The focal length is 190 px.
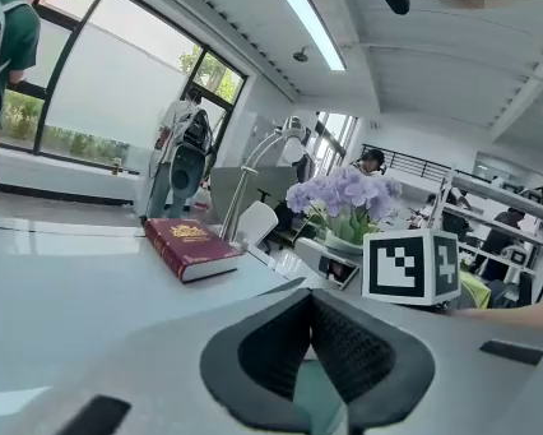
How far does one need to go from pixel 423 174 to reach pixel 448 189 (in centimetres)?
152.3

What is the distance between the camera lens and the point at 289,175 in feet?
11.577

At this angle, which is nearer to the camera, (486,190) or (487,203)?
(486,190)

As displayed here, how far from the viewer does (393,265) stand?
5.89 inches

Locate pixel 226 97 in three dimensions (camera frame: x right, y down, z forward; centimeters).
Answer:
(-86.0, -205.8, 301.4)

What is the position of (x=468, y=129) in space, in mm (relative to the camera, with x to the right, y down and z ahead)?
(3009, -1318, 1832)

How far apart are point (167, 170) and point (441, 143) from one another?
14.596ft

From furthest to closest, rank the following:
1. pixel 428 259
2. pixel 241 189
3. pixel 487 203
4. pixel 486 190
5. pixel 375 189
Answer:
pixel 487 203, pixel 486 190, pixel 241 189, pixel 375 189, pixel 428 259

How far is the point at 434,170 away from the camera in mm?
2881

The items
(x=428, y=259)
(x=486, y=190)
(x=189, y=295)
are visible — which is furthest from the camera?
(x=486, y=190)

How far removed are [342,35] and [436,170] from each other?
3062 millimetres

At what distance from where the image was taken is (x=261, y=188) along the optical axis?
301.5 centimetres

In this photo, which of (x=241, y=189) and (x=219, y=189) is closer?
(x=241, y=189)

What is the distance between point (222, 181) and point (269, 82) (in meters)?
2.202

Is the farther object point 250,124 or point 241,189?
point 250,124

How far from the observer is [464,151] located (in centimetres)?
240.4

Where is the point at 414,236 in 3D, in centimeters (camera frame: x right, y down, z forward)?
(12.3, 2.0, 13.9)

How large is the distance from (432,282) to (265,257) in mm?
531

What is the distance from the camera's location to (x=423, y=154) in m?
2.918

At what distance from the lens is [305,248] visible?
0.857 feet

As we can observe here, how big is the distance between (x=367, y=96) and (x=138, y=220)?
3915 millimetres

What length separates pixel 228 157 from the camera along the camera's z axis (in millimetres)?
3156

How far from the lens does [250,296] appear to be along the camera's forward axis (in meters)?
0.415
